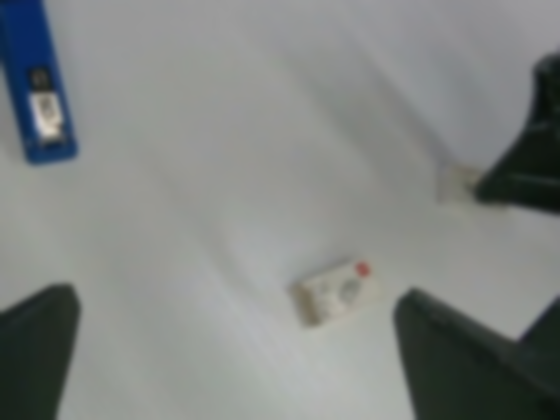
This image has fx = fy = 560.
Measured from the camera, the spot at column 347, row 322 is 382 mm away.
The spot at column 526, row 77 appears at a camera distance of 516 mm.
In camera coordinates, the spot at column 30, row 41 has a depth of 309 mm.
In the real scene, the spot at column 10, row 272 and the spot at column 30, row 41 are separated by 134 mm, point to point.
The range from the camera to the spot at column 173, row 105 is 380 mm.
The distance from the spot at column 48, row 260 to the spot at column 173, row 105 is 134 mm.
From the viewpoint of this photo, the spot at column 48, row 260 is 321 mm away.
